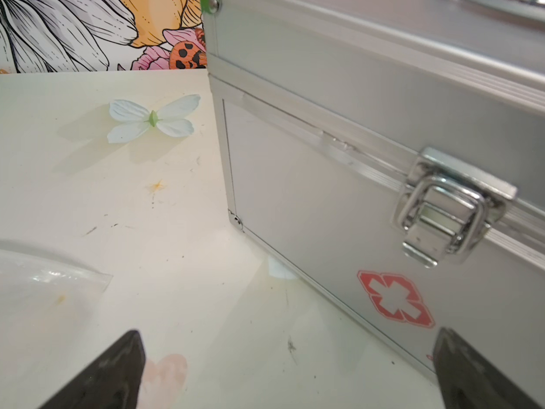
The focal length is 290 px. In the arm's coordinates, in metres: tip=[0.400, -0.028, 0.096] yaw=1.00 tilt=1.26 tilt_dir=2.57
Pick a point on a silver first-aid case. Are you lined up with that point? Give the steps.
Silver first-aid case: at (468, 159)
Spot straight below the gripper: (286, 404)
Error right in the picture ≈ 0.055 m
Error up in the picture ≈ 0.037 m
Picture right, in the arm's axes = (cos(yaw), sin(yaw)) = (cos(1.00), sin(1.00)) = (0.540, 0.841)
Picture up, in the arm's axes = (-sin(yaw), cos(yaw)) = (-0.841, 0.540)
Move = error right × picture right + error up × picture up = 0.055 × (0.540, 0.841) + 0.037 × (-0.841, 0.540) = (-0.001, 0.066) m
Target = tip + move = (0.400, -0.028) + (-0.001, 0.066) = (0.399, 0.038) m
Distance to move = √((-0.001)² + 0.066²) = 0.066 m
Lined up (within 0.02 m)? 0.066 ≥ 0.02, so no
